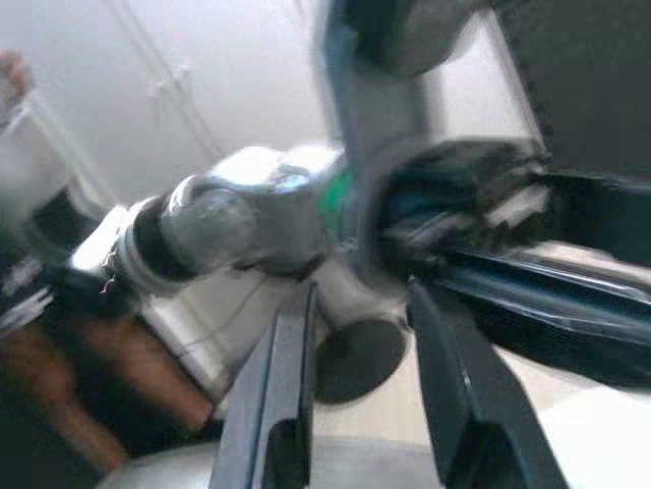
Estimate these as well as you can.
The camera's distance to the surface at [461, 434] comes out to 6.8 centimetres.
In this image, the depth of the surface at [165, 280] is roughly 26.6 centimetres.
The surface at [512, 278] is at a depth of 9.8 centimetres.
The nearer to the camera, of the surface at [394, 168] and the surface at [500, 373], is the surface at [500, 373].
The depth of the surface at [477, 185] is 11.3 centimetres.
Measured from the camera, the surface at [362, 271] is 12.6 centimetres away.
The distance from the surface at [500, 373] to the surface at [165, 280] is 23.5 centimetres.
